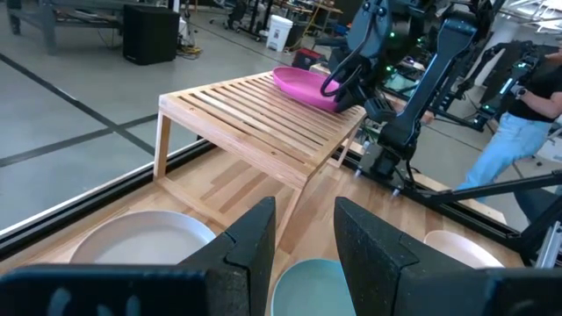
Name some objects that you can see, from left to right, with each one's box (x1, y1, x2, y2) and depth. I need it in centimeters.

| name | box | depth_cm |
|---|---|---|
| white plate | [70, 211, 216, 264] | 41.2 |
| black box | [123, 5, 180, 65] | 312.5 |
| wooden slatted rack | [155, 72, 366, 245] | 42.5 |
| white bucket | [266, 15, 293, 52] | 460.5 |
| teal bowl | [271, 259, 356, 316] | 42.2 |
| white plate | [424, 230, 503, 269] | 61.2 |

